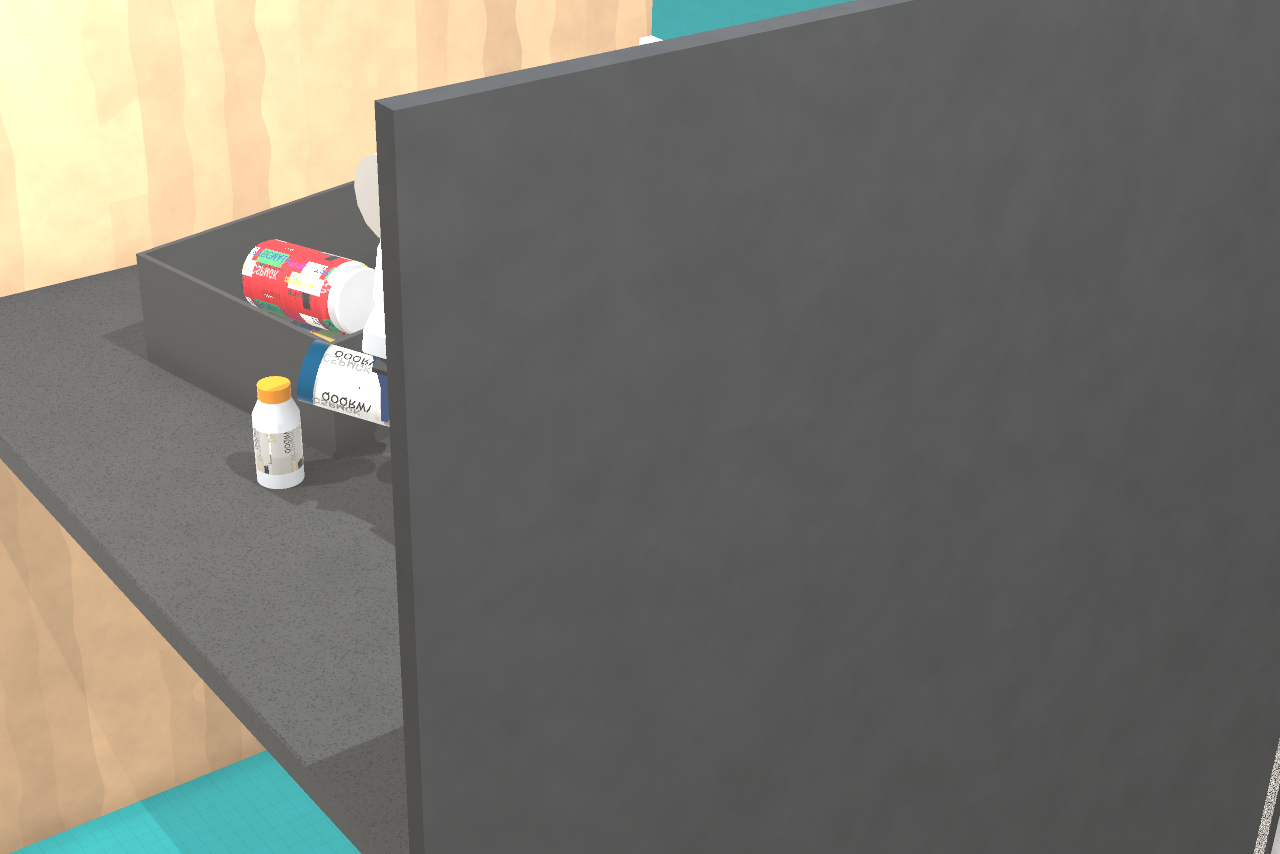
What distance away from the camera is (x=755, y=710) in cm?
140.9

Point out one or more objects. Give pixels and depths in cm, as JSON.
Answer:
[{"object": "jar", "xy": [309, 286], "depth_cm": 183.0}]

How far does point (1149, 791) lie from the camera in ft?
6.024

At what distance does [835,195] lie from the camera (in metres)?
1.243

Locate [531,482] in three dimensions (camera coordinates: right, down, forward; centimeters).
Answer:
(-6.7, 3.4, 118.0)

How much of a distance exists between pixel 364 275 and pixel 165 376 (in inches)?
10.76

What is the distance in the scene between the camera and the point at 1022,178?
4.437 ft

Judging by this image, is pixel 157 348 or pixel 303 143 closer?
pixel 157 348

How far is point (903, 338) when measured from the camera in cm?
134.3

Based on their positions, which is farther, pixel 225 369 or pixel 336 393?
pixel 225 369

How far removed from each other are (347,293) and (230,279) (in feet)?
0.864

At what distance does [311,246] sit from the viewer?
209.8cm

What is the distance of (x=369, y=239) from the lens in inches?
85.03

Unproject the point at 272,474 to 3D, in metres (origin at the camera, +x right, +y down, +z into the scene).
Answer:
(-0.336, 0.043, 1.758)

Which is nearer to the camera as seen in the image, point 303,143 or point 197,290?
point 197,290

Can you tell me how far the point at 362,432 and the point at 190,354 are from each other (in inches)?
8.88

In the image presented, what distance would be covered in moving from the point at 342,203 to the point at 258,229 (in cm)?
11.5

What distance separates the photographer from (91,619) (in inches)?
92.81
